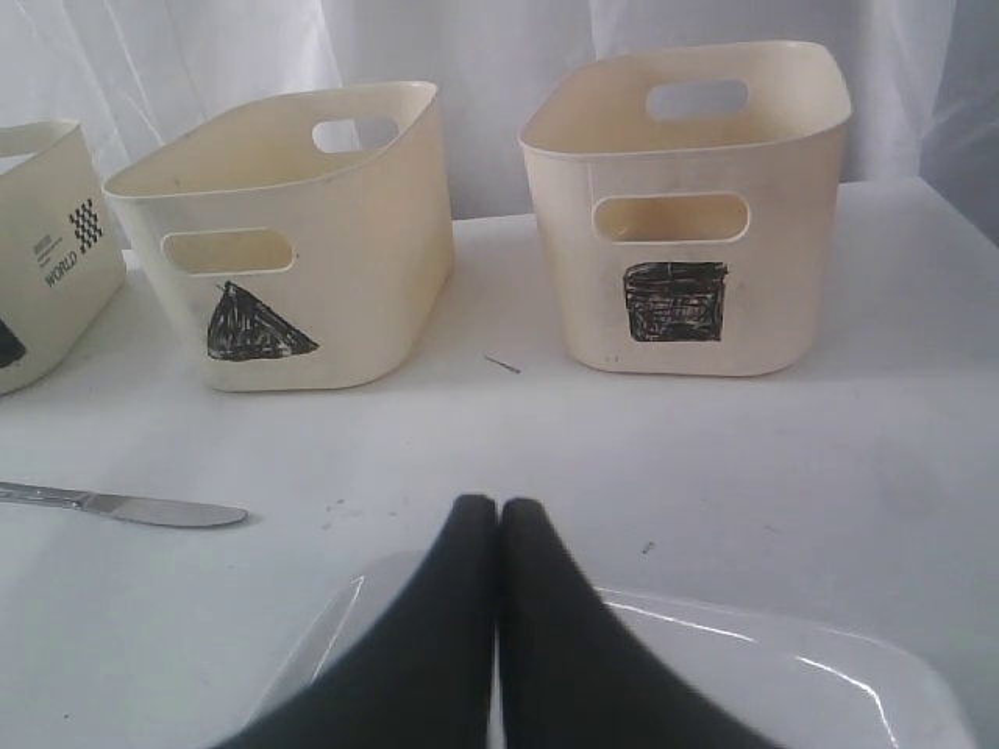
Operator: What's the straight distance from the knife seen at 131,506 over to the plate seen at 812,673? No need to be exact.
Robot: 397 millimetres
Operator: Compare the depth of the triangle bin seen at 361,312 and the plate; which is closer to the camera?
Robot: The plate
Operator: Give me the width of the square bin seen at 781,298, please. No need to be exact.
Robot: 167 millimetres
